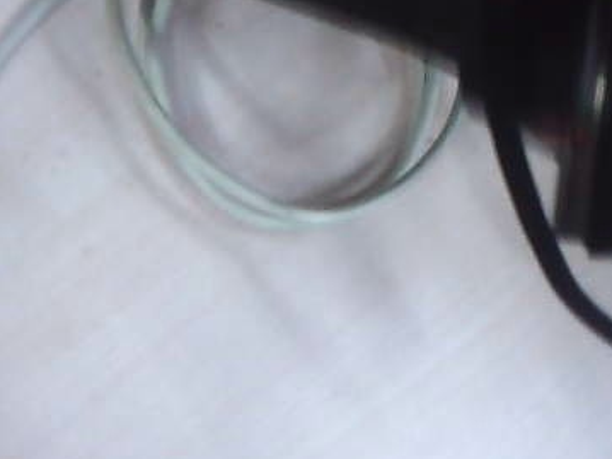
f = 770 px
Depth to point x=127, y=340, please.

roughly 19 centimetres

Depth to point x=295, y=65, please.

roughly 20 centimetres

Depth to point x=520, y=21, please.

roughly 13 centimetres

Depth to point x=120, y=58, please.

roughly 18 centimetres

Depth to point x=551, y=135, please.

roughly 14 centimetres

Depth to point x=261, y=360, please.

roughly 20 centimetres

